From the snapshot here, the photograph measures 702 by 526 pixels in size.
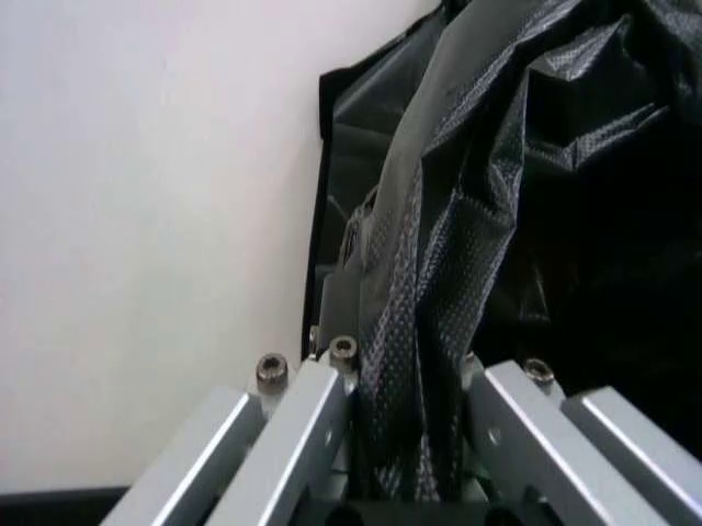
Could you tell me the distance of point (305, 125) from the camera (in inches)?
15.86

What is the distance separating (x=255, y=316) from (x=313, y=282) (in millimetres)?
81

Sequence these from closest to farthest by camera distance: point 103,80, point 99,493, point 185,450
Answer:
point 185,450, point 103,80, point 99,493

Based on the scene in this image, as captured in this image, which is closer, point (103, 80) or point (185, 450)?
point (185, 450)

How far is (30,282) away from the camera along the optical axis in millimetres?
367

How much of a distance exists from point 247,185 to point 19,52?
21.6cm

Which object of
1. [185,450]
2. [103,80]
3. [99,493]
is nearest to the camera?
[185,450]

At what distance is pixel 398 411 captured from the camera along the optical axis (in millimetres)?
91

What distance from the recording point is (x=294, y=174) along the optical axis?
0.41 metres

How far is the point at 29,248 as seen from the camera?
0.36 meters

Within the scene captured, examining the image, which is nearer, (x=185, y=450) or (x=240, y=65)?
(x=185, y=450)

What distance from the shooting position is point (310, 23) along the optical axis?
0.38 meters

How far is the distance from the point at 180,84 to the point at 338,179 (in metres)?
0.18

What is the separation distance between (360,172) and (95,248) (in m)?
0.29

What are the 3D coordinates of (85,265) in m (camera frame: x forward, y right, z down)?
(0.377, -0.281, 0.001)

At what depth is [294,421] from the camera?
74mm

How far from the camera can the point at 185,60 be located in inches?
14.07

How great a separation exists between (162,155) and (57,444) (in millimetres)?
287

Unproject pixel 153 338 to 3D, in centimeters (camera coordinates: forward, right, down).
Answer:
(41.4, -22.8, 6.4)

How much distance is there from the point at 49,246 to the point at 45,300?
47mm

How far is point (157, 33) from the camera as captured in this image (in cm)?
34.6

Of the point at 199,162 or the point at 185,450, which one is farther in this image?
the point at 199,162

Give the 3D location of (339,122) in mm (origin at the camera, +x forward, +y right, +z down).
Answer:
(378, -9, -114)
